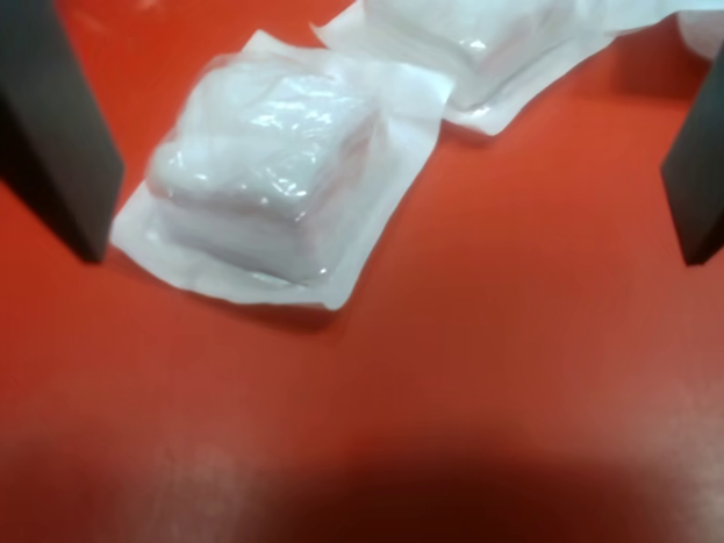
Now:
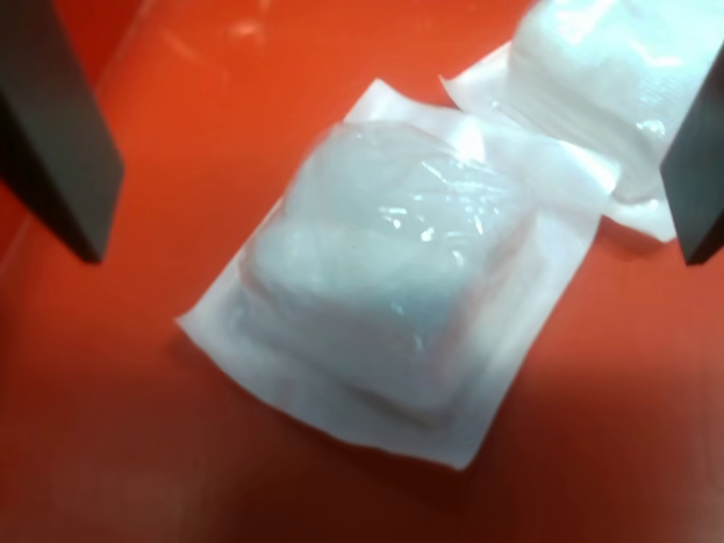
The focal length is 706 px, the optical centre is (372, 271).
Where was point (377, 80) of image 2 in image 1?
[258, 31]
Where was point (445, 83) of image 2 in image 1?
[316, 29]
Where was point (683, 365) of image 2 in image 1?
[506, 224]
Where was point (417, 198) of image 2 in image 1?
[281, 106]
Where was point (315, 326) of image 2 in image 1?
[209, 215]
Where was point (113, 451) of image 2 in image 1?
[53, 336]
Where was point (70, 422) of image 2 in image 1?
[15, 319]
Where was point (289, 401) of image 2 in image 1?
[197, 283]
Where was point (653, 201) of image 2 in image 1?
[485, 107]
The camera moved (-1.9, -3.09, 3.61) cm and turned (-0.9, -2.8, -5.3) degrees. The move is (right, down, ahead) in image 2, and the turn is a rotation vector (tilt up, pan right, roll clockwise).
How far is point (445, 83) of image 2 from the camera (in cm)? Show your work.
Same point in image 1: (316, 29)
Lens distortion: small
With the camera's turn undone = (316, 29) rotated by (0.9, 2.8, 5.3) degrees = (374, 14)
Parallax in x = 374 - 445 = -71 px
Pixels from centre = 374 - 372 = 2 px
Depth = (focal length * move right - pixels from centre * move ahead) / parallax = (706 * (-1.9) - 2 * 3.61) / (-71) = (-1341.4 - 7.22) / (-71) = -1348.62 / (-71) = 19.0 cm
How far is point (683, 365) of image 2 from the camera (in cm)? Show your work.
Same point in image 1: (506, 224)
Lens distortion: small
With the camera's turn undone = (506, 224) rotated by (0.9, 2.8, 5.3) degrees = (547, 227)
Parallax in y = 227 - 365 = -138 px
Pixels from centre = 227 - 271 = -44 px
Depth = (focal length * move down - pixels from centre * move ahead) / parallax = (706 * (-3.09) - (-44) * 3.61) / (-138) = (-2181.54 - (-158.84)) / (-138) = -2022.7 / (-138) = 14.7 cm
